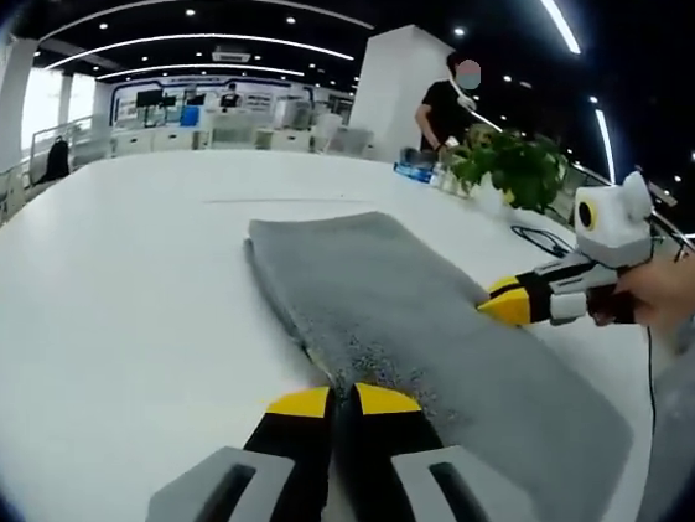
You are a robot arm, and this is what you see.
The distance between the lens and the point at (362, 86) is 327.4 centimetres.
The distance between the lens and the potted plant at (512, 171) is 58.8 centimetres.
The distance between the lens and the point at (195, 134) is 199.0 centimetres.
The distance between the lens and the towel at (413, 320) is 16.6 centimetres.
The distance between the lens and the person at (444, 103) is 136.5 centimetres.
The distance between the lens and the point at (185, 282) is 17.5 centimetres.
